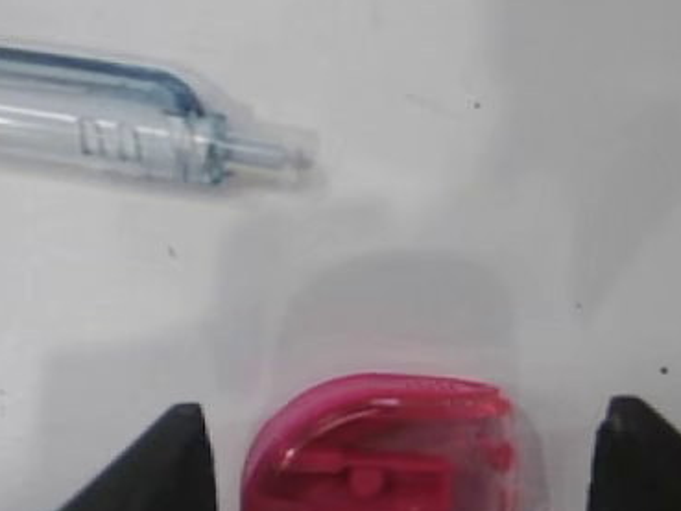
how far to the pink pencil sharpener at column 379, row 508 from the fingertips Approximately 0.6in.
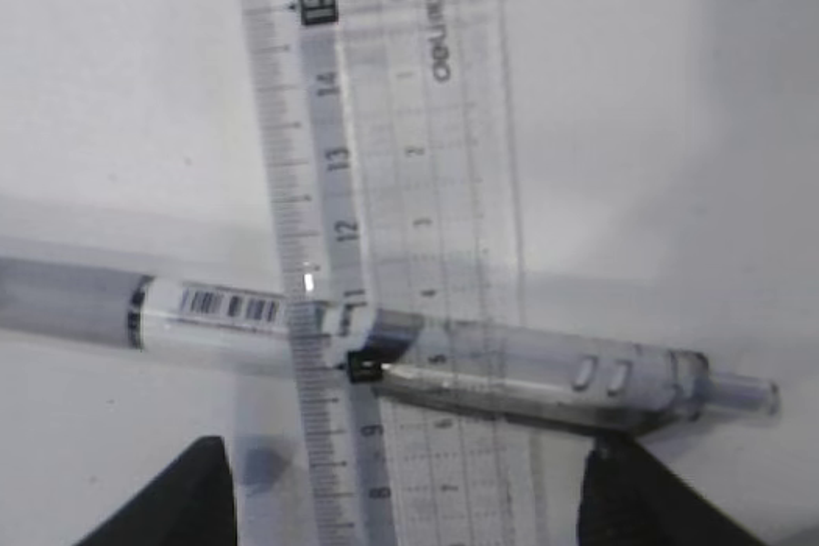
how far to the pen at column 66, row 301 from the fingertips Approximately 2.2in.
